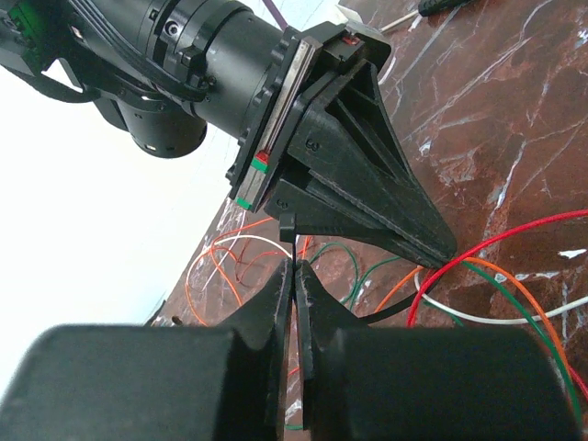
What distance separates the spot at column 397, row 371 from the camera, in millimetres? 32 mm, roughly.
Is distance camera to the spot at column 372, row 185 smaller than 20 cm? yes
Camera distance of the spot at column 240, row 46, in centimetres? It's roughly 15.6 cm from the lens.
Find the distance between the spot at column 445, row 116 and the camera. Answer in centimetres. 25.9 cm or so.
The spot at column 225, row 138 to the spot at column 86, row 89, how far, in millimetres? Close to 400 mm.
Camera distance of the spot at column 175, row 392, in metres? 0.031 m, roughly.
